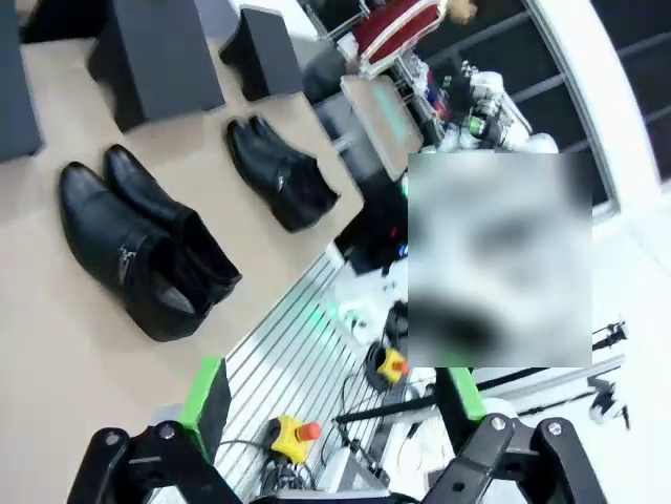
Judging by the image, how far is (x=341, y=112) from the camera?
6.918 ft

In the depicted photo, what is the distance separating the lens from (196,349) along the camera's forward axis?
0.508m

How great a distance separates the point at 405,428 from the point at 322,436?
323 mm

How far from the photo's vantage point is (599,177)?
3768mm

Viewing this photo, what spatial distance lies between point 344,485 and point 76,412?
617 mm

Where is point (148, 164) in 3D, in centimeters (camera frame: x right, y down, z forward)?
(-29.6, -14.8, 54.3)

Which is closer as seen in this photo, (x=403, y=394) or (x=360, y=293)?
(x=360, y=293)

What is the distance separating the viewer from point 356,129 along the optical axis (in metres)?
2.109

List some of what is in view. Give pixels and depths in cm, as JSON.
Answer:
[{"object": "slatted floor panel", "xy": [284, 368], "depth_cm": 83.9}]

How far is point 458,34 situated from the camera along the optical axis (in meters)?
3.625

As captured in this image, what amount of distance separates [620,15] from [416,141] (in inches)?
119.14

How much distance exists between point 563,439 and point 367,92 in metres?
2.255

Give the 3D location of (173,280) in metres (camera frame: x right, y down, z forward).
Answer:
(-0.192, 0.027, 0.425)

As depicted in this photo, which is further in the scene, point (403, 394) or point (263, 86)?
point (403, 394)

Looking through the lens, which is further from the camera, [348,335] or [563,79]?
[563,79]

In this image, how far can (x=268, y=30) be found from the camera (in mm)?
831

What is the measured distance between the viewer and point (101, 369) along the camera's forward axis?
0.378 m

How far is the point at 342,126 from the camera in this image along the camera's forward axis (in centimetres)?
213.6
